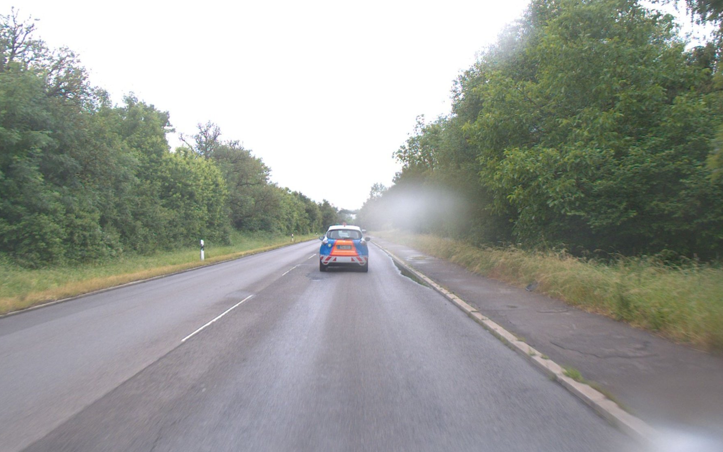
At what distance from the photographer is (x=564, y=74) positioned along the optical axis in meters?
17.9

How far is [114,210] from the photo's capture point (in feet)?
101

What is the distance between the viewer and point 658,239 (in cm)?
1536

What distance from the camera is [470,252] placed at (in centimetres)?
2299

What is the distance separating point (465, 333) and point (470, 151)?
1754 centimetres

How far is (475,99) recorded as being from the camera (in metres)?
26.3

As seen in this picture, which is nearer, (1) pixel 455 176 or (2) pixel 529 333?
(2) pixel 529 333

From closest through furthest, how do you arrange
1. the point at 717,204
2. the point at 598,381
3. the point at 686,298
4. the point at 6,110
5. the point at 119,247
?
the point at 598,381, the point at 686,298, the point at 717,204, the point at 6,110, the point at 119,247

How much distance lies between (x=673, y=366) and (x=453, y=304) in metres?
6.68

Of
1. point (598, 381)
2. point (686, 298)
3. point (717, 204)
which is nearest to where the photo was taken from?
point (598, 381)

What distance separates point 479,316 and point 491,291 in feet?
13.7

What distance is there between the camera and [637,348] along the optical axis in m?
7.68

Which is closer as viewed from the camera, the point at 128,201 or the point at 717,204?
the point at 717,204

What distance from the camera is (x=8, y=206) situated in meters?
22.7

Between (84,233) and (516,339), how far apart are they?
71.5 feet

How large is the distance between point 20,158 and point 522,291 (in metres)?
17.8

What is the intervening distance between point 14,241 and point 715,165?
2216 cm

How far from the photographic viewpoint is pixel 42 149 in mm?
22829

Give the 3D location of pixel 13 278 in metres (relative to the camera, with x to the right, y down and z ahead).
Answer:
(-10.32, 1.48, 19.59)

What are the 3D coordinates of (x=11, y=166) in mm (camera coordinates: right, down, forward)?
(-12955, -2098, 24445)

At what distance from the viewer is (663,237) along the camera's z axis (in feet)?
50.7

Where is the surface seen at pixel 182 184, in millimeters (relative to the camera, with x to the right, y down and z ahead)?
(-11346, -2534, 41825)

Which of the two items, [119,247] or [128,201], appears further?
[128,201]
